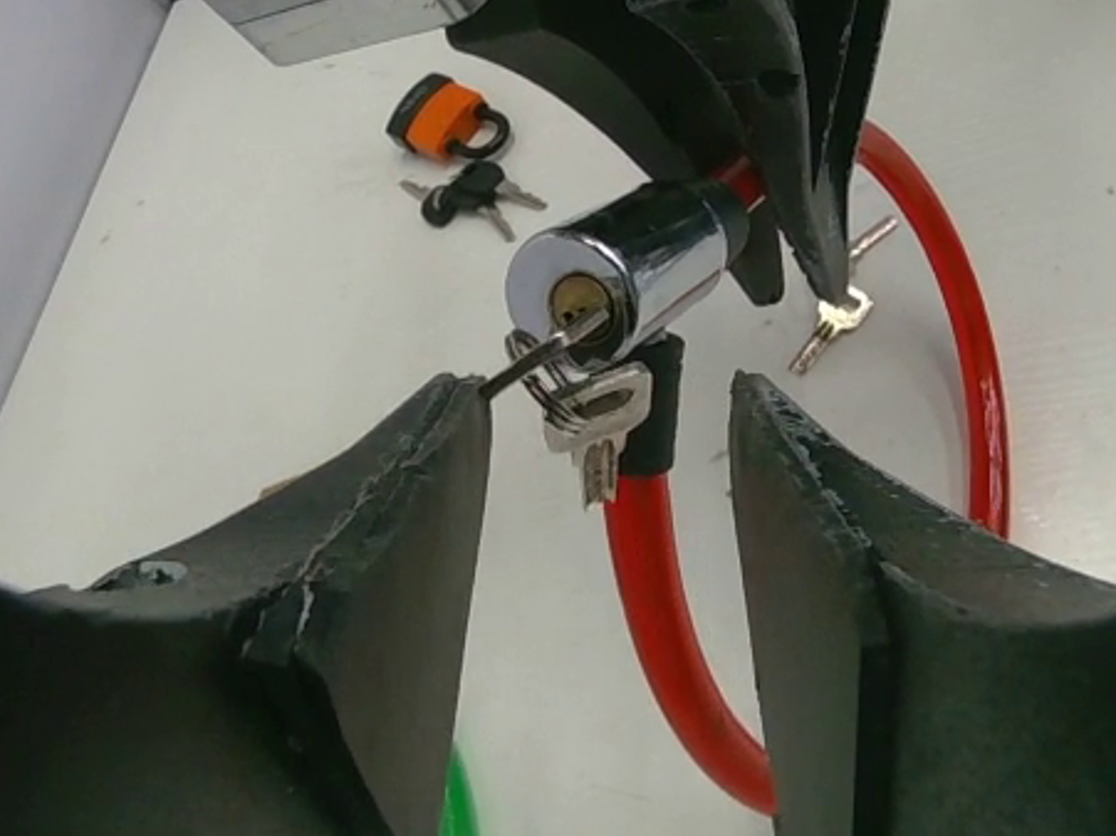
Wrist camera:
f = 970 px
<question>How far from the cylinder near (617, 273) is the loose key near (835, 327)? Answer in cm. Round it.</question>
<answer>My estimate is 24 centimeters.</answer>
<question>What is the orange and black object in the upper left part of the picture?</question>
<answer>A padlock</answer>
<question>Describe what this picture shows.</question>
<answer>Black gripper jaws are around a red cable lock with a key in its silver lock body, with an orange and black padlock and more keys on a white surface behind.</answer>
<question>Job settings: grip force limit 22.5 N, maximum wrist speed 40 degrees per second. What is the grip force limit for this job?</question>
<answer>The grip force limit is 22.5 N.</answer>
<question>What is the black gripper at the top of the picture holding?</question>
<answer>A red cable lock</answer>
